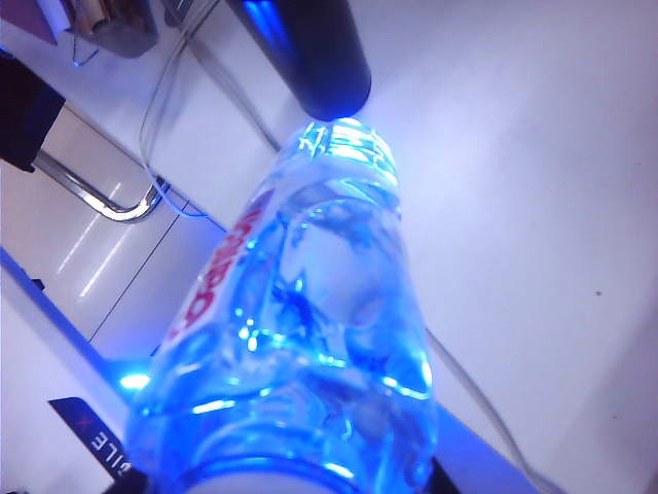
Question: depth check: point (63,200) beyond point (436,95)? Answer yes or no.
Answer: Yes.

Question: depth from camera for point (616,163)
(in inches) Tell me briefly.
Answer: Around 13.7 in.

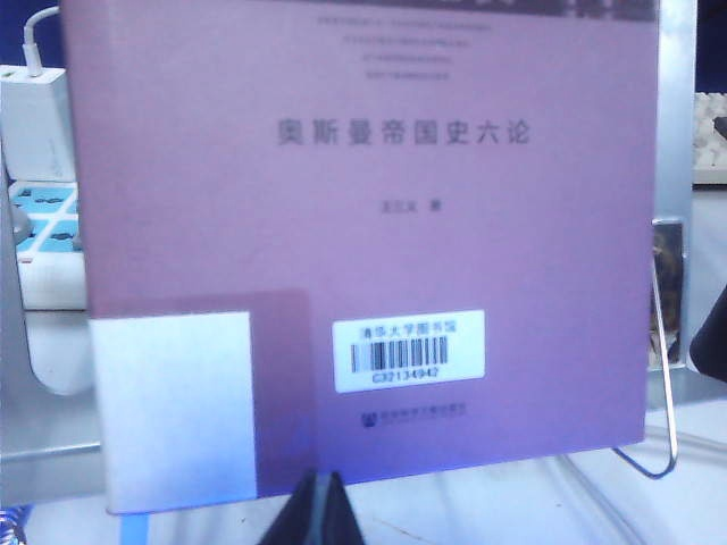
Question: depth check: point (544,461) beyond point (632,235)? Answer yes or no.
Answer: Yes.

Question: depth from camera for point (347,147)
(in inches) Tell me briefly.
Answer: Around 4.8 in.

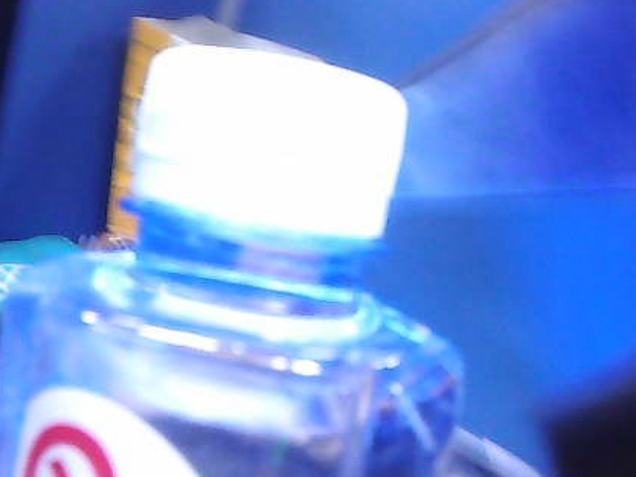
Question: depth check: point (633,238) beyond point (171,430)? Answer yes or no.
Answer: Yes.

Question: depth from camera for point (267,20)
(in inches) Tell me briefly.
Answer: Around 29.3 in.

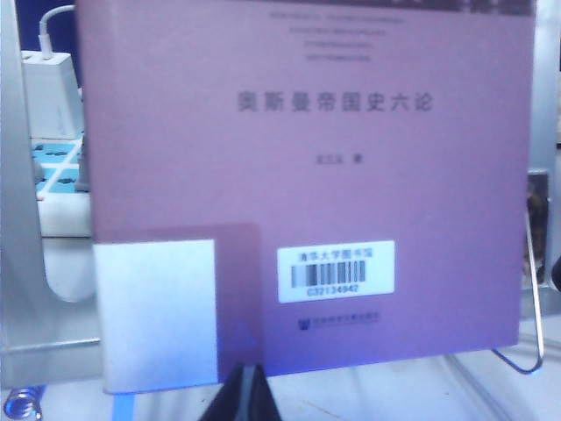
Question: depth check: point (444,349) beyond point (94,24)? Answer yes or no.
Answer: Yes.

Question: depth from camera for point (519,171)
(in inches) Tell me briefly.
Answer: Around 5.7 in.

